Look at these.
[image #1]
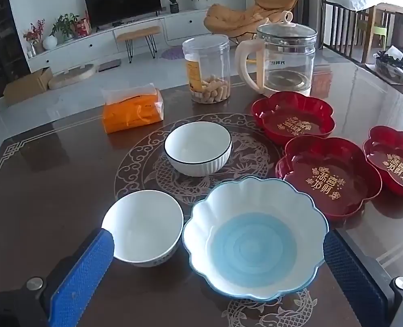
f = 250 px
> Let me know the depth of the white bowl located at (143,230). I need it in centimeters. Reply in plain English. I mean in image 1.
Approximately 34.4 cm.
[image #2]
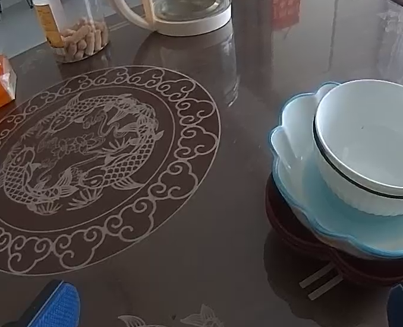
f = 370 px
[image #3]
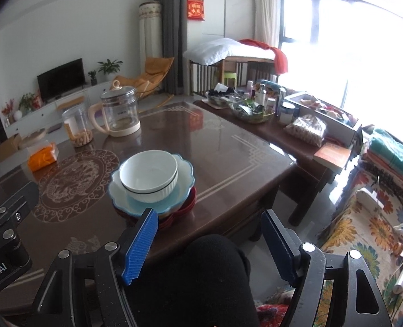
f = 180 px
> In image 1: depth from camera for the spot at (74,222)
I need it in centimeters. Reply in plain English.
39.1 cm or so.
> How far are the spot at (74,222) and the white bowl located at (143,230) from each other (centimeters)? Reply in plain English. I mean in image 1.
Approximately 14.9 cm.
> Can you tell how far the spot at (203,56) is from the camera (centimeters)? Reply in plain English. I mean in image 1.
I'd estimate 54.3 cm.
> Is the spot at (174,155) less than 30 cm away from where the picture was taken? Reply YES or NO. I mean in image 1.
NO.
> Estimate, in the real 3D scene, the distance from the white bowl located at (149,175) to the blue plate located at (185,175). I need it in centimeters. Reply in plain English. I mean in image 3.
Somewhere around 7.7 cm.
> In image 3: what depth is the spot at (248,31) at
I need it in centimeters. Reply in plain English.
The spot at (248,31) sits about 260.3 cm away.
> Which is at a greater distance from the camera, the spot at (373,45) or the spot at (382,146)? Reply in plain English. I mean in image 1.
The spot at (373,45) is more distant.
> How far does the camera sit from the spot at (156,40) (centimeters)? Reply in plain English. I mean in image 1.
Roughly 257.8 cm.
